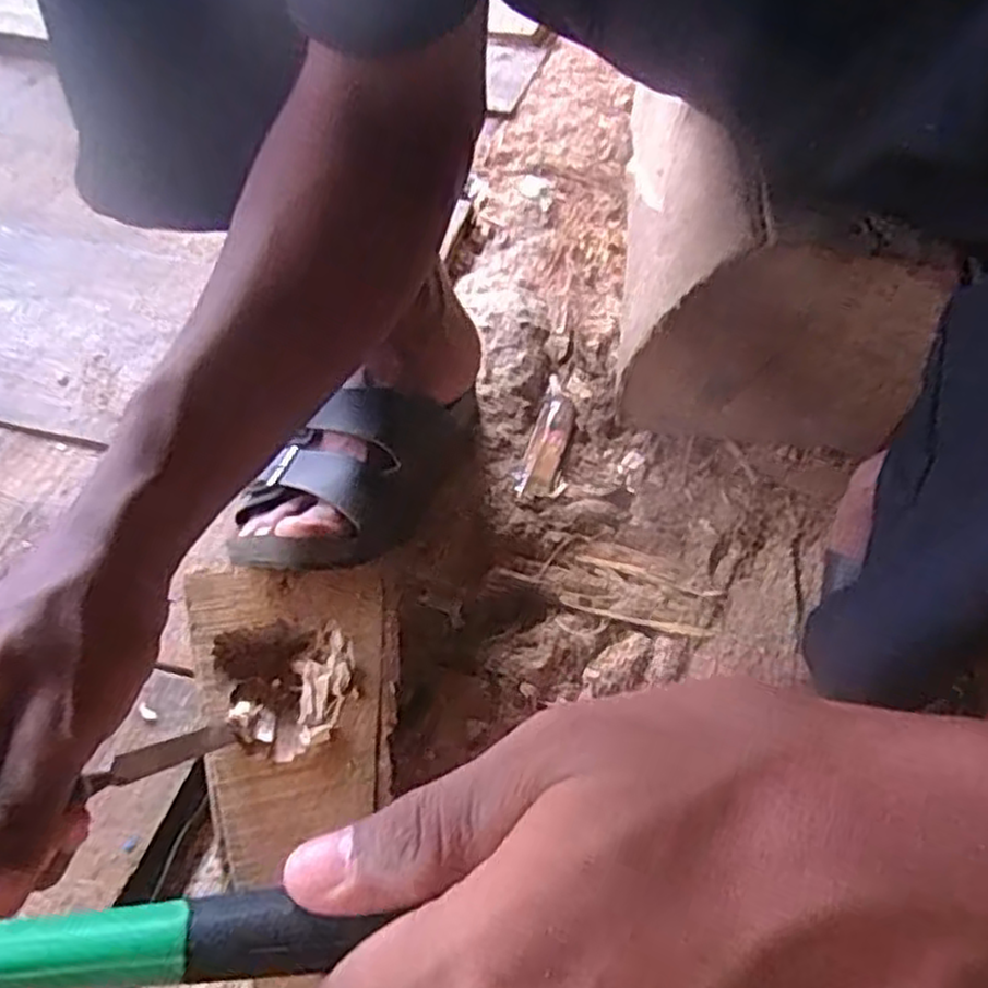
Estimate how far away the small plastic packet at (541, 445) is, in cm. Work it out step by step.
Edge pixels: (558, 378), (521, 500)
Real size ≈ 9.6 cm
Apparent size = √((558 - 521)² + (500 - 378)²) = 127 px
Focal length ≈ 820 px
Distance = focal length · real size / apparent size = 820 · 9.6 / 127 = 62.0 cm
